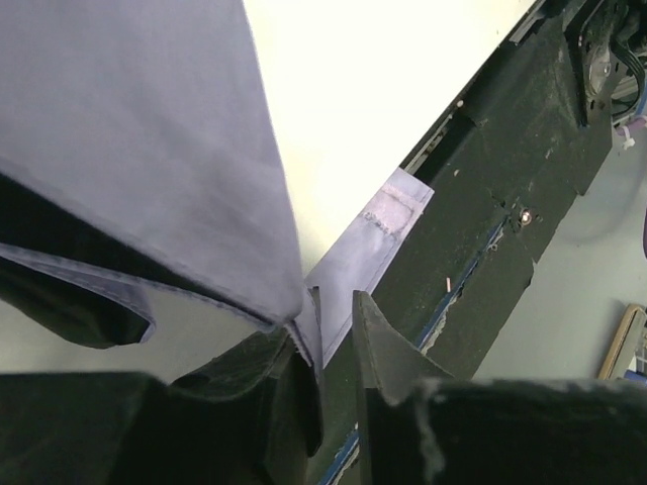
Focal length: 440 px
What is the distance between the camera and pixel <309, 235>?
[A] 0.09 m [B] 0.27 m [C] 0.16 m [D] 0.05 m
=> [C] 0.16 m
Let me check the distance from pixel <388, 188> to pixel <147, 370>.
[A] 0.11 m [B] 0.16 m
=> [A] 0.11 m
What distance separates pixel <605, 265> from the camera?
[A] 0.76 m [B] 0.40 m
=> [B] 0.40 m
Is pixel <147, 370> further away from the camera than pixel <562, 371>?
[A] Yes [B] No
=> [B] No
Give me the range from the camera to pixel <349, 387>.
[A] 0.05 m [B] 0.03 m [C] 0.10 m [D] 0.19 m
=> [D] 0.19 m
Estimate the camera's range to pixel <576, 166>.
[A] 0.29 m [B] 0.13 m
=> [A] 0.29 m
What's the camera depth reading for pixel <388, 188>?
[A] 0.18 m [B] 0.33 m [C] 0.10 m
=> [A] 0.18 m
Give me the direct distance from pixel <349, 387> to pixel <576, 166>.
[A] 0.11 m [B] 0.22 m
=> [B] 0.22 m
